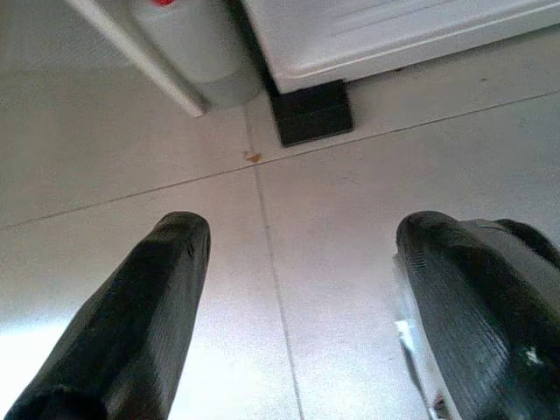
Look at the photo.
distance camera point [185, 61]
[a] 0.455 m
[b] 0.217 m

[a] 0.455 m

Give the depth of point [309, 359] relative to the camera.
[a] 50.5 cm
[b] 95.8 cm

[a] 50.5 cm

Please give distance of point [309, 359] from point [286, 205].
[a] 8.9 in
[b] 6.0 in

[a] 8.9 in

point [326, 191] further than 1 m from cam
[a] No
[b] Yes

[a] No

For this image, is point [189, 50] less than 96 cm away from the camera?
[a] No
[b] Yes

[b] Yes

